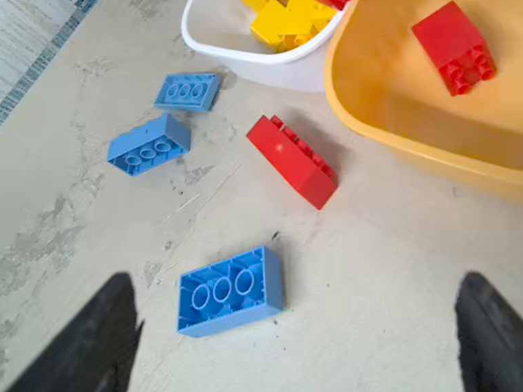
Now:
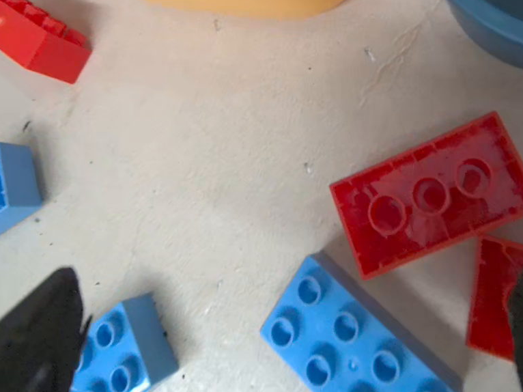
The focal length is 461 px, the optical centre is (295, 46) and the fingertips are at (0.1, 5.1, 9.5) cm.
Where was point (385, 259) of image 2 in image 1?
out of view
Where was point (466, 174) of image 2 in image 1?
out of view
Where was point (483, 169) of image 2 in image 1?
out of view
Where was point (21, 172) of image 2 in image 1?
[274, 276]
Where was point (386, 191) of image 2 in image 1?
out of view
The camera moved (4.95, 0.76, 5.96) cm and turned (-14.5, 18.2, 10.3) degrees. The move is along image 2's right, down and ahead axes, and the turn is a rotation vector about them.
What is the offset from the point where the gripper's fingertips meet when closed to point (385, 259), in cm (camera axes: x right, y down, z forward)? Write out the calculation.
Match in image 1: out of view, so can't triangulate
Estimated depth ≈ 16.6 cm
Right of the camera ≈ 3.2 cm
Down from the camera ≈ 7.2 cm
Offset = (right, down, depth) - fingertips = (3.2, 7.2, 16.6) - (0.1, 5.1, 9.5) = (3.1, 2.1, 7.1) cm
Between the fingers? no
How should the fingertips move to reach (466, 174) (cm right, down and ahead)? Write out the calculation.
Match in image 1: out of view, so can't triangulate
Estimated depth ≈ 16.7 cm
Right of the camera ≈ 6.2 cm
Down from the camera ≈ 4.3 cm
Offset = (right, down, depth) - fingertips = (6.2, 4.3, 16.7) - (0.1, 5.1, 9.5) = (6.1, -0.8, 7.2) cm
Between the fingers? no
